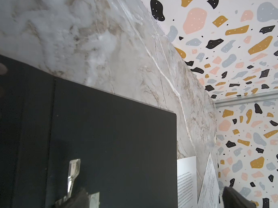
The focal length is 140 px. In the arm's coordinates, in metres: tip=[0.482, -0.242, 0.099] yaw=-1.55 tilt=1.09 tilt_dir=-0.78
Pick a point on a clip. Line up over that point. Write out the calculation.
Clip: at (73, 177)
Going straight down, the gripper lands at: (89, 182)
Error right in the picture ≈ -0.016 m
Error up in the picture ≈ 0.007 m
Picture right, in the arm's axes = (cos(yaw), sin(yaw)) = (cos(-1.55), sin(-1.55)) = (0.021, -1.000)
Picture up, in the arm's axes = (-sin(yaw), cos(yaw)) = (1.000, 0.021)
Move = error right × picture right + error up × picture up = -0.016 × (0.021, -1.000) + 0.007 × (1.000, 0.021) = (0.007, 0.016) m
Target = tip + move = (0.482, -0.242) + (0.007, 0.016) = (0.489, -0.226) m
Distance to move = √(0.007² + 0.016²) = 0.017 m
Lined up already (within 0.02 m)? 0.017 < 0.02, so yes
